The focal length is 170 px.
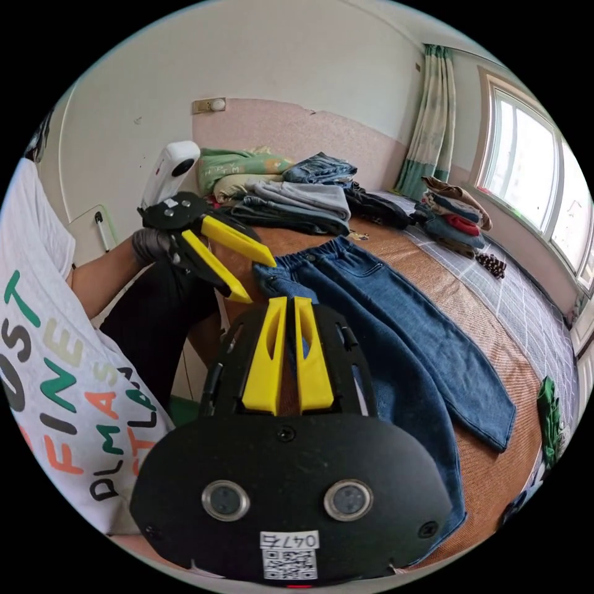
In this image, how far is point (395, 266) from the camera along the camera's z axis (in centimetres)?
64.7

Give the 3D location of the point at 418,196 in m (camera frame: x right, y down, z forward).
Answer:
(1.931, -1.707, 2.072)

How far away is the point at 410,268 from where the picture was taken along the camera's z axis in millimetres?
654

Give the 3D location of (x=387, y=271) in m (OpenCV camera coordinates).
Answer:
(0.311, -0.112, 0.554)

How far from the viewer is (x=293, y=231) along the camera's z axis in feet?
2.42

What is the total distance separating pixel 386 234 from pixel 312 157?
2.745 ft

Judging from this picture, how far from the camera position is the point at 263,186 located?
73.1cm

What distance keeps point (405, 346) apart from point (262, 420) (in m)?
0.35

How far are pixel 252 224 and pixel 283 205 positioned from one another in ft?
0.54

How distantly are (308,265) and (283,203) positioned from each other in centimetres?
42.0

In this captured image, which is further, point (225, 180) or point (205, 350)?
point (225, 180)

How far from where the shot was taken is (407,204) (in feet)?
5.65

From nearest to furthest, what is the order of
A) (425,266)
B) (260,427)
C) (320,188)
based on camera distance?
(260,427), (425,266), (320,188)

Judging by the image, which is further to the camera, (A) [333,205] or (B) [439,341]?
(A) [333,205]

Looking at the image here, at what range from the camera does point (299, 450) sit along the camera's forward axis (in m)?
0.04

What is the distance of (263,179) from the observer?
1.03 metres

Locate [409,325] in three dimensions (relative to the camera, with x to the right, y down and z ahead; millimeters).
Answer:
(311, 62, 425)

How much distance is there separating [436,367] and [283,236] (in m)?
0.70

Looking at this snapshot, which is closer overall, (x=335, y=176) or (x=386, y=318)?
(x=386, y=318)

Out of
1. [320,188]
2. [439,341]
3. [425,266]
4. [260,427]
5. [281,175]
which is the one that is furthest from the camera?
[281,175]

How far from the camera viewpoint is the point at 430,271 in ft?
2.17

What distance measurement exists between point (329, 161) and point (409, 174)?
2.14 m

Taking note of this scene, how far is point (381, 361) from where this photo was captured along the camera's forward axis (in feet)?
1.04
